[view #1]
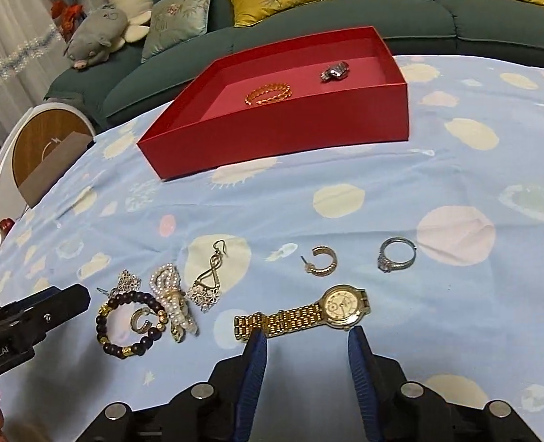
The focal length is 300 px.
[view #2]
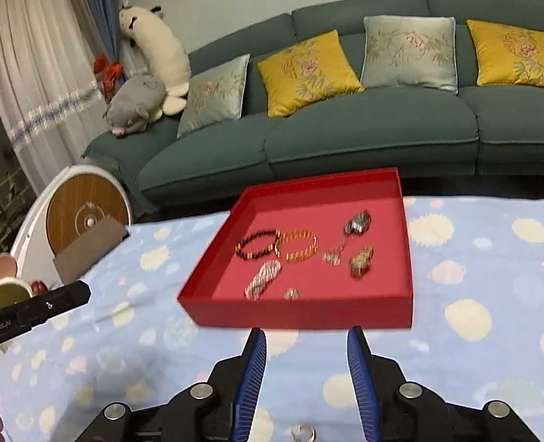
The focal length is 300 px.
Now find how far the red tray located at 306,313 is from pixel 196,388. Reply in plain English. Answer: The distance of pixel 196,388 from the red tray located at 306,313 is about 197 millimeters.
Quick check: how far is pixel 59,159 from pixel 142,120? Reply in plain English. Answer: The Euclidean distance from pixel 59,159 to pixel 142,120 measures 580 millimeters.
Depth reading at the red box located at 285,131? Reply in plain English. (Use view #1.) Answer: From the lens, the red box located at 285,131 is about 230 millimeters away.
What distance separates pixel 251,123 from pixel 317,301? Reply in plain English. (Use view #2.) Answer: Going straight from pixel 251,123 to pixel 317,301 covers 1079 millimeters.
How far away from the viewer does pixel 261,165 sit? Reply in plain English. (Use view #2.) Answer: The photo places pixel 261,165 at a depth of 1054 millimeters.
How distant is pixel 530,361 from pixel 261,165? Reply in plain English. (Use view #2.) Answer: Measured in 3D, the distance from pixel 261,165 to pixel 530,361 is 983 millimeters.
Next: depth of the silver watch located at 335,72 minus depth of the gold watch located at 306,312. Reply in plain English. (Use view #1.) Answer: Depth-wise, the silver watch located at 335,72 exceeds the gold watch located at 306,312 by 183 millimeters.
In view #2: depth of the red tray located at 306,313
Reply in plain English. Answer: Along the camera's viewing axis, the red tray located at 306,313 is 258 millimeters out.
